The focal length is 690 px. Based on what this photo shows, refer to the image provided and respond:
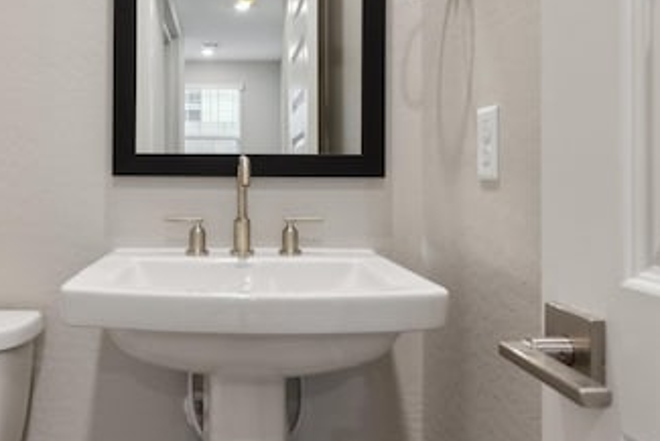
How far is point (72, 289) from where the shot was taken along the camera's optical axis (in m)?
0.99

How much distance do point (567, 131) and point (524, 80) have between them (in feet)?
1.35

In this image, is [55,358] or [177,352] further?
[55,358]

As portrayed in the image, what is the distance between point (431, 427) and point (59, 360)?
802 millimetres

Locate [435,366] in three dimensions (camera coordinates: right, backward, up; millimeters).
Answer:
(212, -1437, -296)

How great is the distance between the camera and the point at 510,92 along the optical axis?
39.6 inches

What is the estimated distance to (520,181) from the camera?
98cm

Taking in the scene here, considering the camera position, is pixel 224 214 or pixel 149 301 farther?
pixel 224 214

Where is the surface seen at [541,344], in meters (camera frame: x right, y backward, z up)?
(0.17, -0.59, -0.10)

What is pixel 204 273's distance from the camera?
1339 millimetres

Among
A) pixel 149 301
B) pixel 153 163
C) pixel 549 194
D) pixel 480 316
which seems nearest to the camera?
pixel 549 194

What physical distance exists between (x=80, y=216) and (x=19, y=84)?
0.31 m

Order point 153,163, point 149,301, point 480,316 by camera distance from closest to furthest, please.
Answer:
1. point 149,301
2. point 480,316
3. point 153,163

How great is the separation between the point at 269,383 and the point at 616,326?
72 cm

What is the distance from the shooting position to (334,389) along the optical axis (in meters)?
1.53

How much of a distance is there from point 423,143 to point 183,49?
0.56m

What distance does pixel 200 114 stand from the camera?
149 cm

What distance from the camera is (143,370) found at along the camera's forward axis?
4.86 feet

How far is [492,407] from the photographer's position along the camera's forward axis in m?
1.12

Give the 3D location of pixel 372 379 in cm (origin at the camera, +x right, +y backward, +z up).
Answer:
(9, -153, -34)

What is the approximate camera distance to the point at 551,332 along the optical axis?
0.61 meters

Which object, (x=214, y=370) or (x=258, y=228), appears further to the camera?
(x=258, y=228)

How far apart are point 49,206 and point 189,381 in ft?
1.57
